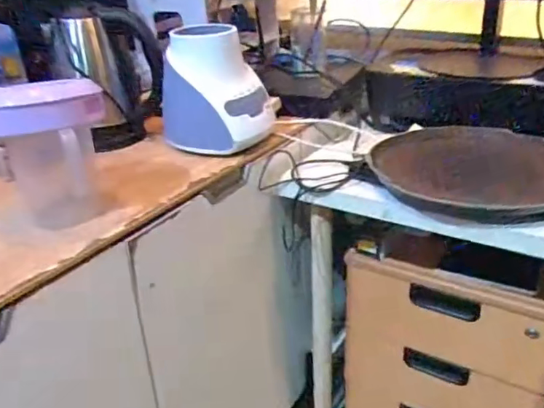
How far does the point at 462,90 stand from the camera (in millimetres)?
990

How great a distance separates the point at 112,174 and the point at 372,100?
0.551 m

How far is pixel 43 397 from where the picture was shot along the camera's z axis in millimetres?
715

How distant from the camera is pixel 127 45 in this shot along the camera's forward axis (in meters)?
0.898

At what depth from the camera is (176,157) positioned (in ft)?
2.796

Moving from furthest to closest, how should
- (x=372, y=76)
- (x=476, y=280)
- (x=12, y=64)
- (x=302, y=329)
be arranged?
(x=302, y=329)
(x=372, y=76)
(x=476, y=280)
(x=12, y=64)

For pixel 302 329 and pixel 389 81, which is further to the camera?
pixel 302 329

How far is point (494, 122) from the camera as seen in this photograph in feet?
3.196

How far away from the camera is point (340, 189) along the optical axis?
2.877ft

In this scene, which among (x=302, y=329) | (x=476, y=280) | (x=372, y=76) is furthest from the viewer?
(x=302, y=329)

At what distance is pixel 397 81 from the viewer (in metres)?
1.035

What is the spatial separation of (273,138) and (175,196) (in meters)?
0.265

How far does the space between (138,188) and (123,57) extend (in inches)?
10.53

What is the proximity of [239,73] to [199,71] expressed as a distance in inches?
2.77

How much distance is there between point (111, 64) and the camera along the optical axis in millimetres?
893

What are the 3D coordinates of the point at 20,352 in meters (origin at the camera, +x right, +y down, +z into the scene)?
(-0.324, 0.192, 0.674)

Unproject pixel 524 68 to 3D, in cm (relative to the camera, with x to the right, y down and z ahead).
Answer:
(50.6, -27.2, 104.7)

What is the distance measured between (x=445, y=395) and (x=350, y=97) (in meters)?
0.652

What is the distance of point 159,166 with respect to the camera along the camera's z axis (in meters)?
0.827

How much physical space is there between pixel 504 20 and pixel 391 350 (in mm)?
733

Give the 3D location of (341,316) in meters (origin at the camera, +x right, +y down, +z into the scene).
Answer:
(0.153, 0.247, 1.147)

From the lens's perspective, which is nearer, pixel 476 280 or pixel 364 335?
pixel 476 280
